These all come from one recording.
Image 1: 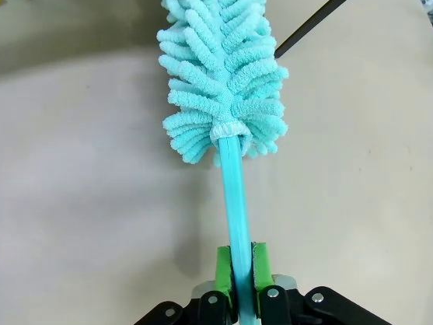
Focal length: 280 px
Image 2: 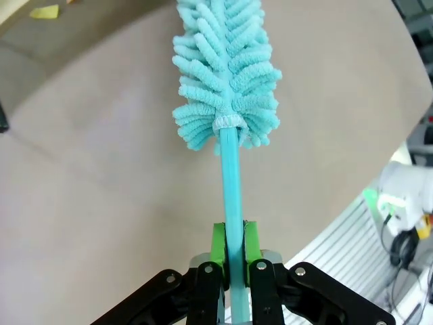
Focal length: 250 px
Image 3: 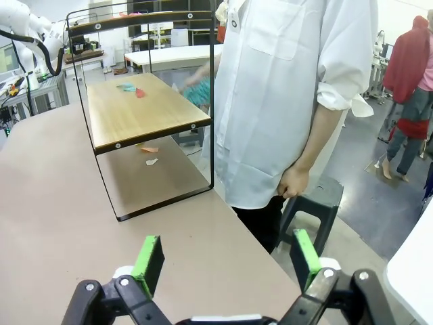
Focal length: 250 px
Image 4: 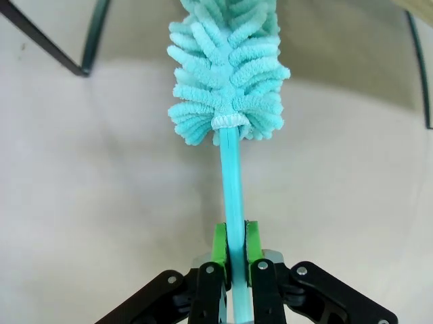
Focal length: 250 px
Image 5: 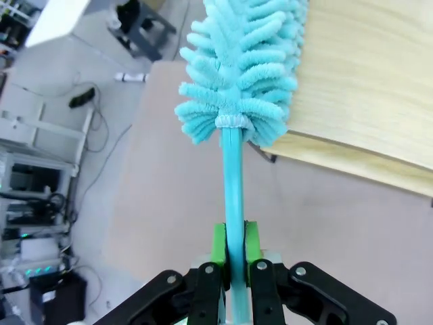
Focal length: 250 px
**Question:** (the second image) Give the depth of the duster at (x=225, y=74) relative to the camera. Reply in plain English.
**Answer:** Its depth is about 12.6 cm.

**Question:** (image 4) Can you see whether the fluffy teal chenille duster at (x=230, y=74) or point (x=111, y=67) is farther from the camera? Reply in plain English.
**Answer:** It would be point (x=111, y=67).

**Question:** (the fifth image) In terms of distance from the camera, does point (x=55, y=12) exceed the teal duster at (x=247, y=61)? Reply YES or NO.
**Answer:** YES

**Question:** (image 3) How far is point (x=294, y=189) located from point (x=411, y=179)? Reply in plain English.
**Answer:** Roughly 217.2 cm.

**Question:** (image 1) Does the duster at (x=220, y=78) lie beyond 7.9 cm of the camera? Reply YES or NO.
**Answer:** YES

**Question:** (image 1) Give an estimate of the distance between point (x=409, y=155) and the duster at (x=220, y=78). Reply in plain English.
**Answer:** My estimate is 29.2 cm.

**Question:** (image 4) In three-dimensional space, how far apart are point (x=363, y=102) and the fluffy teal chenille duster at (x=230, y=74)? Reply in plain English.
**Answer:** Somewhere around 17.9 cm.

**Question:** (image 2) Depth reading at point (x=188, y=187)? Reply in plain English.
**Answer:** Looks like 30.5 cm.

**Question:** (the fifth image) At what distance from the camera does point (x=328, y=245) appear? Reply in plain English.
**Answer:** Maybe 46.6 cm.

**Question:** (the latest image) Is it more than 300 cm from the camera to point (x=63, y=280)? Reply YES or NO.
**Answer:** NO

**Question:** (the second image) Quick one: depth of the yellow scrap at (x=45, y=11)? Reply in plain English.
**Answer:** Depth: 23.8 cm.

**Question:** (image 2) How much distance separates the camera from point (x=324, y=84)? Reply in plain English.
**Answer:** Roughly 34.7 cm.

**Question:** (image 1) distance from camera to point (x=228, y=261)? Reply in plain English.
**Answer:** The depth is 12.4 cm.

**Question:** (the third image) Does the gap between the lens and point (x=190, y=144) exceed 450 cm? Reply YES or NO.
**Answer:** NO

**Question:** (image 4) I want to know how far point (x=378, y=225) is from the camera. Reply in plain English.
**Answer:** Roughly 22.9 cm.

